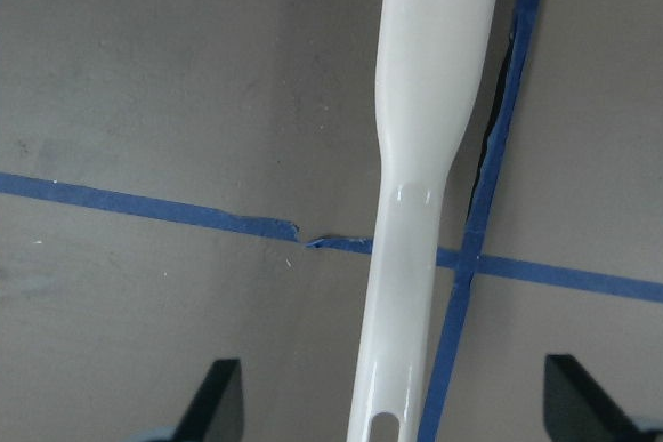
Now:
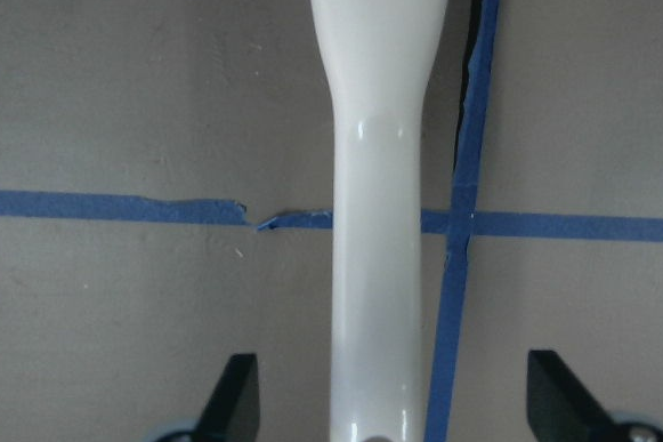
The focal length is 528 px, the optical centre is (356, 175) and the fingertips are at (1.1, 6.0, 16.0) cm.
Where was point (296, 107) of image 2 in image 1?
[348, 156]
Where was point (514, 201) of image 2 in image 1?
[513, 250]
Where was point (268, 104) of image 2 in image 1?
[327, 151]
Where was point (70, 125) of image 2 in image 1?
[173, 149]
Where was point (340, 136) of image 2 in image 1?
[384, 193]
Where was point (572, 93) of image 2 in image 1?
[569, 170]
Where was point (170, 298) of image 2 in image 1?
[229, 292]
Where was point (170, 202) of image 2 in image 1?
[241, 217]
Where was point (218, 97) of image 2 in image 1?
[289, 141]
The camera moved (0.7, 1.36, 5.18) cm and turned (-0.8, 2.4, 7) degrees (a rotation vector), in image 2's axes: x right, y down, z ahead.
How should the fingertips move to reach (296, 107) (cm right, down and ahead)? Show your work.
Same point in image 1: (348, 156)
Lens distortion: small
Corrected for the turn = (348, 156) rotated by (0.8, -2.4, -7) degrees = (323, 151)
Parallax in y = 151 - 107 = 44 px
Pixels from centre = 151 - 175 = -24 px
Depth = (focal length · move down - pixels from centre · move ahead) / parallax = (528 · 1.36 - (-24) · 5.18) / 44 = (718.08 - (-124.32)) / 44 = 842.4 / 44 = 19.1 cm
Right of the camera = (x - centre x) · depth / focal length = (296 - 356) · 19.1 / 528 = -2.2 cm
Down from the camera = (y - centre y) · depth / focal length = (107 - 175) · 19.1 / 528 = -2.5 cm
Offset = (right, down, depth) - fingertips = (-2.2, -2.5, 19.1) - (1.1, 6.0, 16.0) = (-3.3, -8.5, 3.1) cm
Between the fingers? no
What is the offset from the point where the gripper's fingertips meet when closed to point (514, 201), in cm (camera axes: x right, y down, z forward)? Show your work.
Same point in image 1: (513, 250)
Lens distortion: small
Corrected for the turn = (513, 250) rotated by (0.8, -2.4, -7) degrees = (496, 224)
Parallax in y = 224 - 201 = 23 px
Pixels from centre = 224 - 175 = 49 px
Depth = (focal length · move down - pixels from centre · move ahead) / parallax = (528 · 1.36 - 49 · 5.18) / 23 = (718.08 - 253.82) / 23 = 464.26 / 23 = 20.2 cm
Right of the camera = (x - centre x) · depth / focal length = (514 - 356) · 20.2 / 528 = 6.0 cm
Down from the camera = (y - centre y) · depth / focal length = (201 - 175) · 20.2 / 528 = 1.0 cm
Offset = (right, down, depth) - fingertips = (6.0, 1.0, 20.2) - (1.1, 6.0, 16.0) = (4.9, -5.0, 4.2) cm
Between the fingers? no
